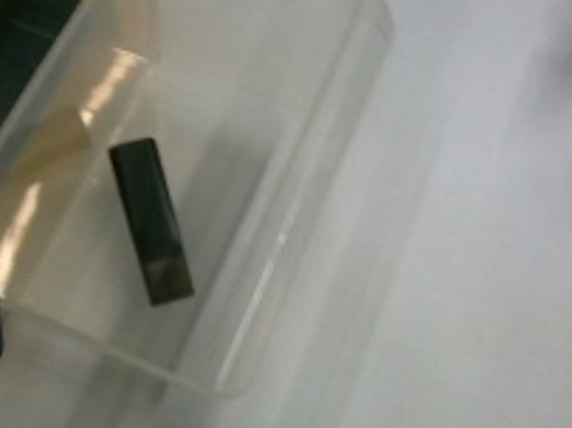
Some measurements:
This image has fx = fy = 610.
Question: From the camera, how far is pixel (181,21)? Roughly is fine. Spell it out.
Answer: two hundred sixteen millimetres

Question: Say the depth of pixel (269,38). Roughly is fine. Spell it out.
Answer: two hundred seven millimetres

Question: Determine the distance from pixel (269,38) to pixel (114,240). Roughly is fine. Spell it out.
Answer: one hundred two millimetres

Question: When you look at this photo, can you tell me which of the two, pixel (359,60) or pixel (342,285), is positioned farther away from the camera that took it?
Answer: pixel (342,285)

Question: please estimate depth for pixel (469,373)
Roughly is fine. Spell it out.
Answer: two hundred forty-four millimetres

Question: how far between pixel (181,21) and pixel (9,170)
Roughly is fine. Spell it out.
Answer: eighty-seven millimetres

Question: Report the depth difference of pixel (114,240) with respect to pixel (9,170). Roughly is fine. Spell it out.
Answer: eighty-one millimetres

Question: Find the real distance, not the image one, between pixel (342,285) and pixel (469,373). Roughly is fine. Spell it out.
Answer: fifty-nine millimetres

